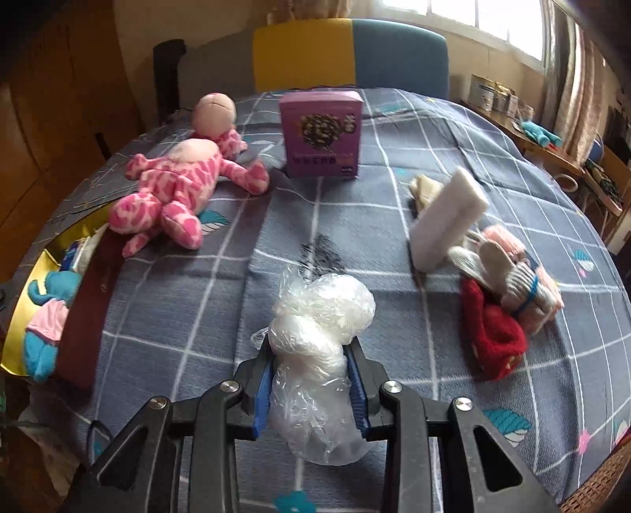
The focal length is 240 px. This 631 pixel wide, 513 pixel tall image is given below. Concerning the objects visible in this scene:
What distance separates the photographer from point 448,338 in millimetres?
174

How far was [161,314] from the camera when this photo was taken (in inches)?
7.80

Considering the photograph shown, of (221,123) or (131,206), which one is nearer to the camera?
(131,206)

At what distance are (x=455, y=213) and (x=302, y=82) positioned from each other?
2.790ft

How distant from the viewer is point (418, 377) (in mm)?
157

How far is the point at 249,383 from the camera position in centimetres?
8.1

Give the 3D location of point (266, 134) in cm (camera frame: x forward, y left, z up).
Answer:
(49.5, 10.2, 33.1)

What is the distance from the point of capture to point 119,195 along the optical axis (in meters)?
0.390

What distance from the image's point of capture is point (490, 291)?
16.8 centimetres

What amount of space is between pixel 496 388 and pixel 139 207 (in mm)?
379

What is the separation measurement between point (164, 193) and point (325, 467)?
303 millimetres

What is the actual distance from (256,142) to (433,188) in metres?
0.378

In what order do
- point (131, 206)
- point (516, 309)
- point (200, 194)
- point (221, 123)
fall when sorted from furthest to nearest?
point (221, 123)
point (200, 194)
point (131, 206)
point (516, 309)

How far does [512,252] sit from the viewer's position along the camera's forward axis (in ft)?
0.574

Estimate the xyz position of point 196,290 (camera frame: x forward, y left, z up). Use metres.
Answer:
(0.214, 0.109, -0.014)

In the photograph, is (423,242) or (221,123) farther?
(221,123)

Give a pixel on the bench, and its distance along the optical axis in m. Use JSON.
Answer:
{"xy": [414, 158], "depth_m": 0.361}

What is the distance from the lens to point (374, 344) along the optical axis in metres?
0.177
